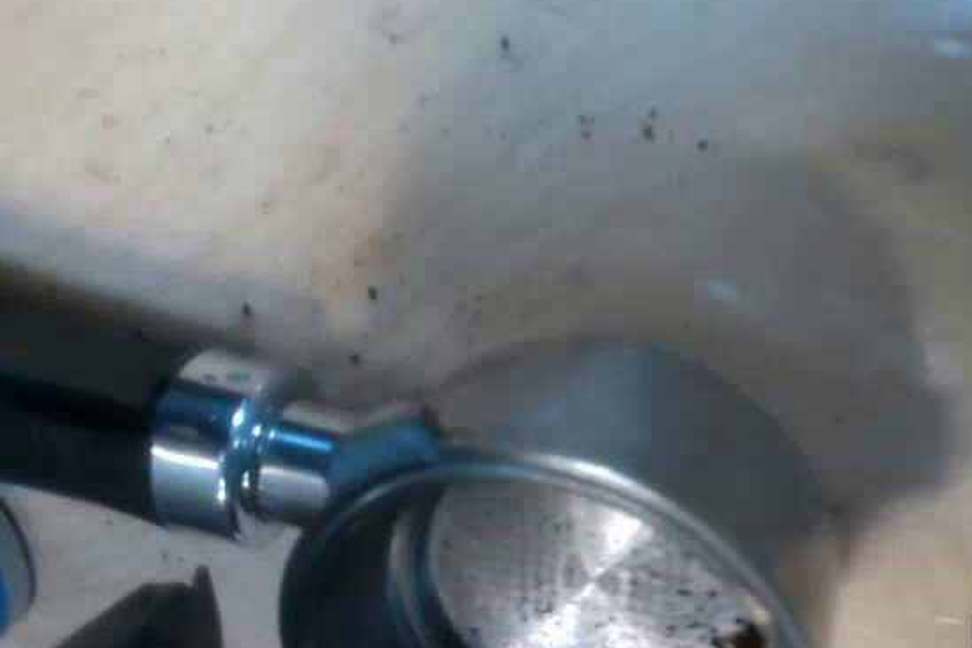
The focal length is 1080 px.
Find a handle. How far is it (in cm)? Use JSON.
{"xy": [80, 381], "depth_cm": 14.4}
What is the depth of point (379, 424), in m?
0.11
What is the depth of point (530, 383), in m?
0.12
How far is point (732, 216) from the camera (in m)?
0.12
